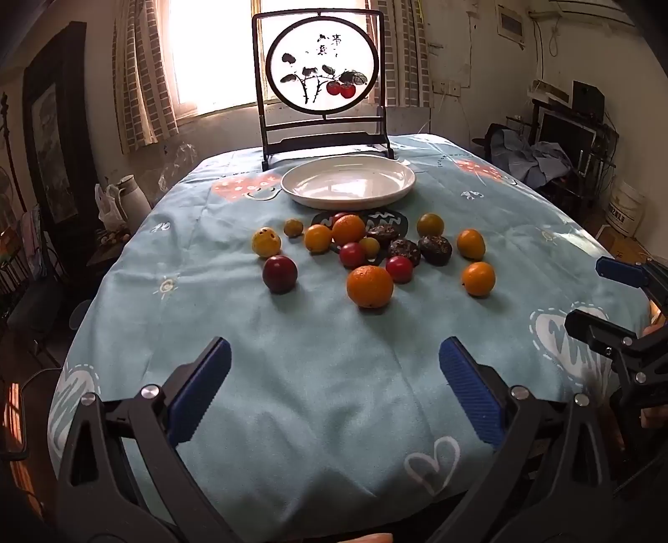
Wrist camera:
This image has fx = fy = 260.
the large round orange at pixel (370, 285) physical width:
5 cm.
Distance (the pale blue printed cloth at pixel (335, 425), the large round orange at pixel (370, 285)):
13 cm.
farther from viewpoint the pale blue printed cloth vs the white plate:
The white plate.
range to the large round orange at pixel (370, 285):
24 cm.
